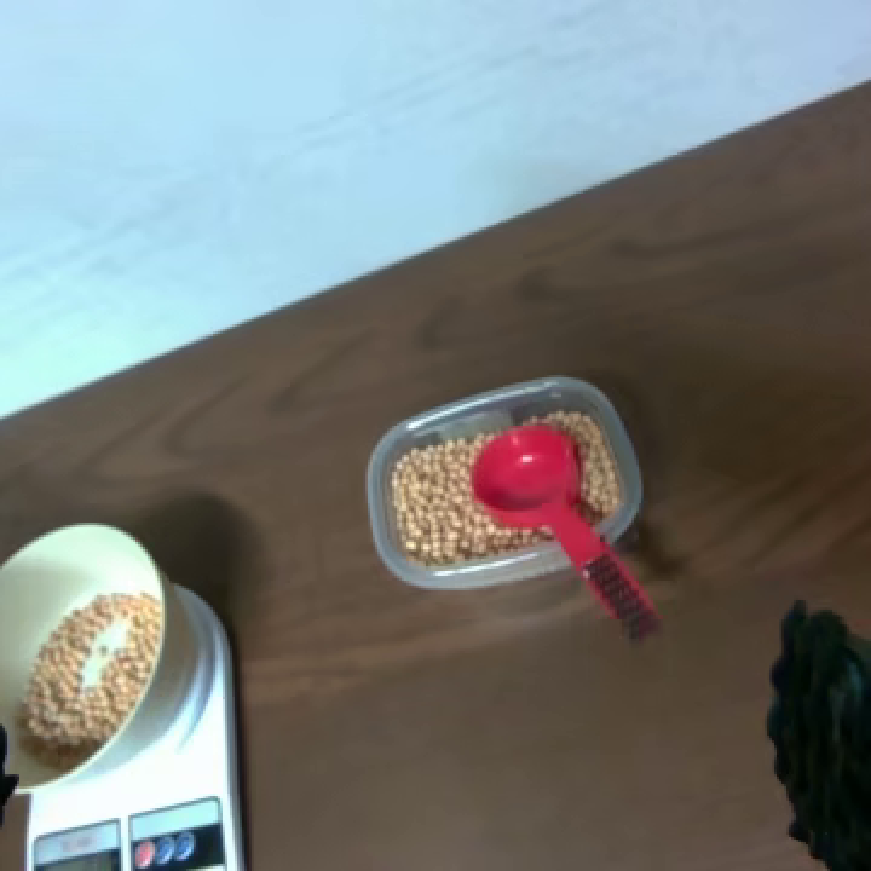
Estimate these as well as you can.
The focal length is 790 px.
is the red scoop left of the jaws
nope
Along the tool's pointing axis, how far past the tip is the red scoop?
approximately 36.2 cm
